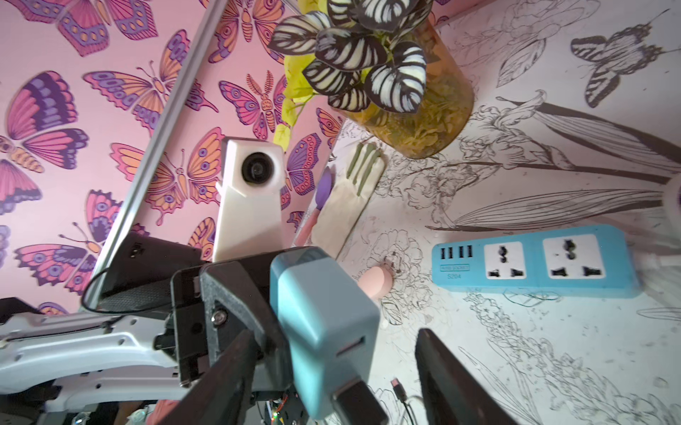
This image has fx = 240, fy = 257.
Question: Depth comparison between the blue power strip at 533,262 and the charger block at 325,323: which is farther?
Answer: the blue power strip

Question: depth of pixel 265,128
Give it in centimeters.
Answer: around 68.1 cm

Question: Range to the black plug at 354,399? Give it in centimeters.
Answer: around 8.6 cm

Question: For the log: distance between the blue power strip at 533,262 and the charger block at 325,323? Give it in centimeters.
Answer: around 23.0 cm

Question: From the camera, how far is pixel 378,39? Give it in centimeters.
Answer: around 20.8 cm

